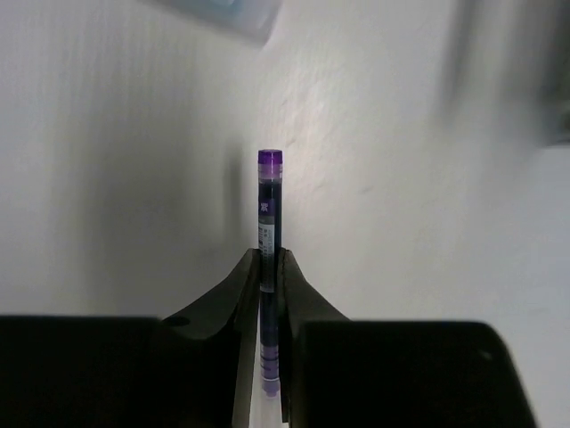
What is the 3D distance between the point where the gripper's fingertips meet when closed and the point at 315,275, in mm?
68

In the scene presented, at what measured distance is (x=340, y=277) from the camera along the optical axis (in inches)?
8.41

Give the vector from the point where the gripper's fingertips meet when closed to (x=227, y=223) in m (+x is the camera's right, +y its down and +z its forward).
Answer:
(-0.026, -0.014, 0.046)

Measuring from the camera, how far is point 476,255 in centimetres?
22.5

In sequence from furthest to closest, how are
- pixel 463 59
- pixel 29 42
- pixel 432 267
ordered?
pixel 432 267 → pixel 463 59 → pixel 29 42

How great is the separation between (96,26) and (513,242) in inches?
10.66

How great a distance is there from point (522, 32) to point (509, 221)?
11.2 cm

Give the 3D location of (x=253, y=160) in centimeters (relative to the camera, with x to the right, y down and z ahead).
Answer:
(-1.7, -3.2, 19.0)

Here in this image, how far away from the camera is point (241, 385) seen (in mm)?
86

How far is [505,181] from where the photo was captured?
0.712ft

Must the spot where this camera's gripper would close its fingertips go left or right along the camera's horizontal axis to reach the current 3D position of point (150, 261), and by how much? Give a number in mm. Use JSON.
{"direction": "left", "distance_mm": 69}

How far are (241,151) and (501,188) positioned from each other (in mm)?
163

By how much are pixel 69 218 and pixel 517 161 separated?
0.264 metres

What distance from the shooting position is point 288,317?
0.263 feet

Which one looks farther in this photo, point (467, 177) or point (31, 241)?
point (467, 177)

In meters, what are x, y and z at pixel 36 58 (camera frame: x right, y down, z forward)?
(-0.119, -0.077, 0.164)

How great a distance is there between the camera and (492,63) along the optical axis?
0.199 m

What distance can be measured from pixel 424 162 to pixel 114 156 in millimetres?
173

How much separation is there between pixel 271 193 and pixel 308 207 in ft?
0.238

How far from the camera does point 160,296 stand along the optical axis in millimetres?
199

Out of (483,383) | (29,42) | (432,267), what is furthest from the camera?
(432,267)

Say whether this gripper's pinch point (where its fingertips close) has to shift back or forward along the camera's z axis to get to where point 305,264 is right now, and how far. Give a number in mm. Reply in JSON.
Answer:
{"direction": "forward", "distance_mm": 59}

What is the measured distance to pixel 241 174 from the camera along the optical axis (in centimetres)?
19.1

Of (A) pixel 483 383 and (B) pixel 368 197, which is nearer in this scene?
(A) pixel 483 383

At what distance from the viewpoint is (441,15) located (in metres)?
0.189

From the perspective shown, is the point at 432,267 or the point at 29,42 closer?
the point at 29,42

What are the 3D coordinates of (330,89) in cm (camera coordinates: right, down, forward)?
(2.5, -7.0, 18.8)
